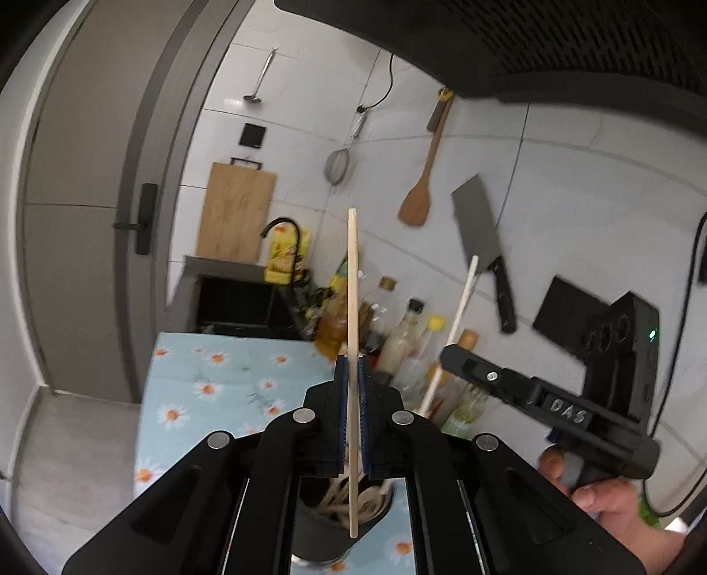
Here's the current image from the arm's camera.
In terms of distance from the camera, does the cleaver at <479, 225> exceed the cutting board at <235, 212>? Nope.
From the viewpoint of this shot, is the sink at <234, 304> under 2100 millimetres away? Yep.
Which is the closer of the two, the strainer at <338, 166> or the wooden spatula at <417, 199>? The wooden spatula.
quick check: point <238, 80> or the daisy-print cloth at <211, 376> closer to cam? The daisy-print cloth at <211, 376>.
What's the camera depth reading for point <179, 219>? 857 millimetres.
